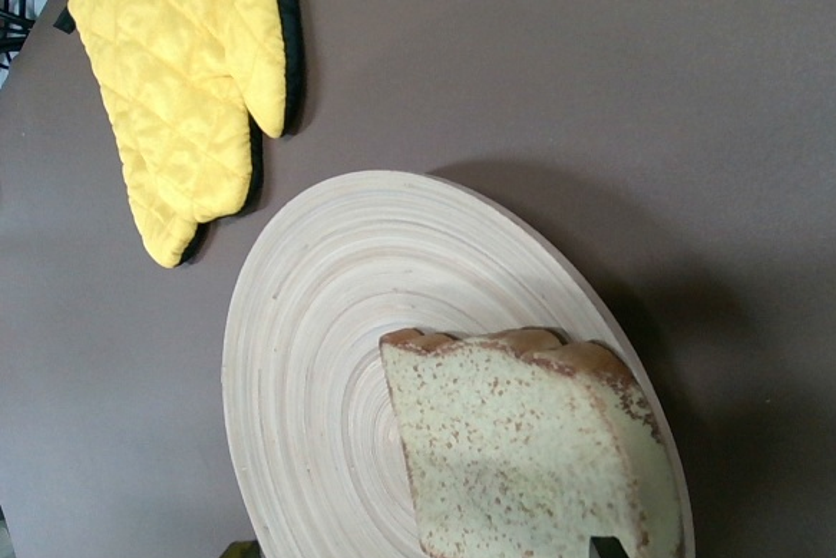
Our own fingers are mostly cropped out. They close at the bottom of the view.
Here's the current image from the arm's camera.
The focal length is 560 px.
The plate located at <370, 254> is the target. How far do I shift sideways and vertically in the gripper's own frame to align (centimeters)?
left by 3.3 cm / up by 9.2 cm
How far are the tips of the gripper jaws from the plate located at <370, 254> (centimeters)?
15.5 cm
